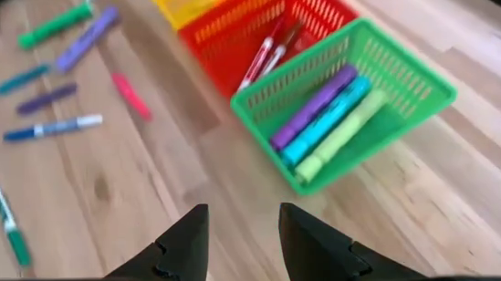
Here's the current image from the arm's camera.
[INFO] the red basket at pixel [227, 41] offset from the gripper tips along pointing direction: 11.3 in
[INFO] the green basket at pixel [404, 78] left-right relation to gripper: Right
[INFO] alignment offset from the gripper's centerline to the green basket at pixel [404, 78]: Right 6.1 in, then up 1.4 in
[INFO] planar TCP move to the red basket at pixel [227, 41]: Left 0.0 in, then up 2.7 in
